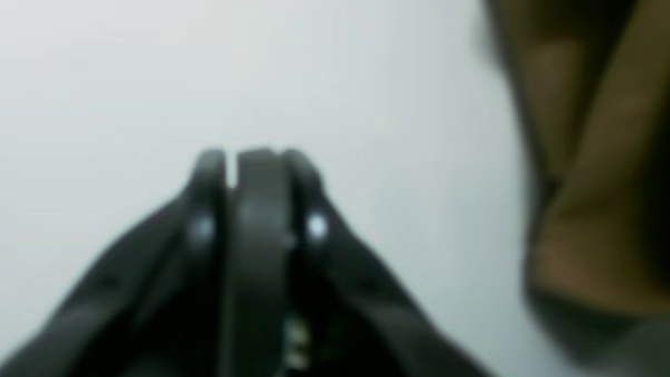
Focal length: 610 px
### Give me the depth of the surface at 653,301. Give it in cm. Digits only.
20

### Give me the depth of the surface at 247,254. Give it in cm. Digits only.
9

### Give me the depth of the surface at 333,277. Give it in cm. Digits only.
9

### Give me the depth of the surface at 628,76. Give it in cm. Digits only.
20

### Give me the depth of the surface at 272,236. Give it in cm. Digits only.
9

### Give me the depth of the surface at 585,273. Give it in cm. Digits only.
19

